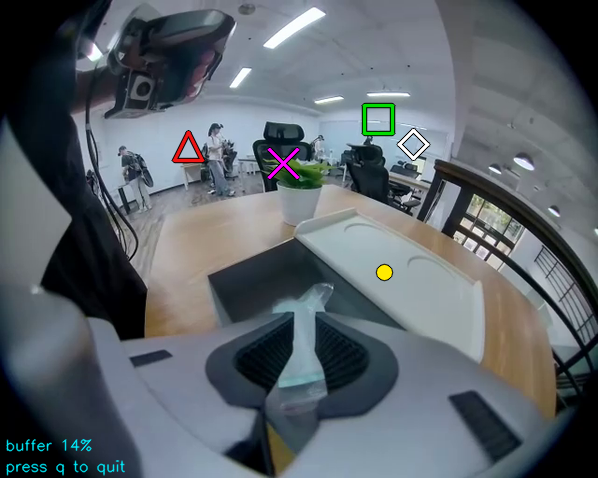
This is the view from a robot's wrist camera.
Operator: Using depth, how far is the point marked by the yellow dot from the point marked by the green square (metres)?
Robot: 5.6 m
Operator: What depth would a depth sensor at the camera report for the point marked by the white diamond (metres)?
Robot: 3.0 m
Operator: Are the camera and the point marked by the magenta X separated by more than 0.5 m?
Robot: no
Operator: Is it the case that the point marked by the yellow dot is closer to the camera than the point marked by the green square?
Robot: yes
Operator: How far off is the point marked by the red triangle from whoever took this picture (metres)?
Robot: 3.2 m
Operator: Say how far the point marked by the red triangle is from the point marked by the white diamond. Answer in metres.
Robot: 6.8 m
